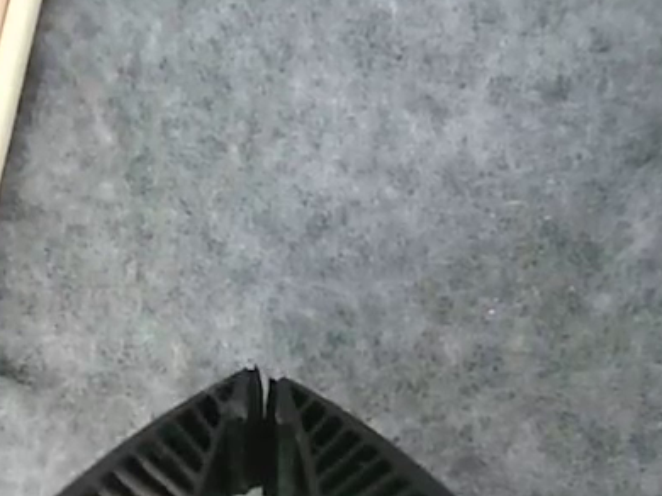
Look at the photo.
Prompt: Give me the depth of the spot at (x=291, y=403). Measure in inches.
Response: 4.8 inches

Prompt: In three-dimensional space, how far apart are the spot at (x=375, y=135) and the spot at (x=297, y=133) in inches?
Response: 0.6 inches

Prompt: what depth is the spot at (x=296, y=388) at
Measure in inches.
Response: 4.9 inches

Prompt: Report the depth value at the spot at (x=555, y=236). Measure in inches.
Response: 5.7 inches

Prompt: From where this photo was taken, how far away is the spot at (x=44, y=22) in inches?
Response: 6.2 inches

